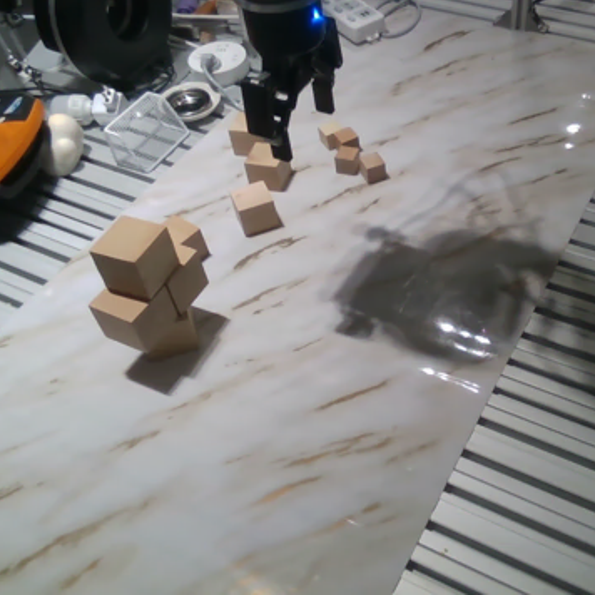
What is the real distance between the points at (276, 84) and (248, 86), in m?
0.033
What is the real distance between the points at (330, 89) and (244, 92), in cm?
12.9
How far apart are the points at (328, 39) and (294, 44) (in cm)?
9.0
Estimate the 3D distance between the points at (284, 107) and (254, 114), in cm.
3.4
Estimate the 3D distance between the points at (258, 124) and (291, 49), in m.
0.082
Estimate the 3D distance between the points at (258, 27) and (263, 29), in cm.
0.6
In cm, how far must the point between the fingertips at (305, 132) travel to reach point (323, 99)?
4.6
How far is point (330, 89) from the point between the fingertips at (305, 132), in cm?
5.5
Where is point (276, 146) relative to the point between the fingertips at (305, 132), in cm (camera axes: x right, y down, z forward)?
-2.3, 2.4, -5.1
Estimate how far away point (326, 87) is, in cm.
83.7
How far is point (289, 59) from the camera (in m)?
0.750
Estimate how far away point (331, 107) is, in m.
0.855
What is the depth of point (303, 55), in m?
0.769
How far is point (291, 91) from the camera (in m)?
0.760
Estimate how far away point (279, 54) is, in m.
0.727
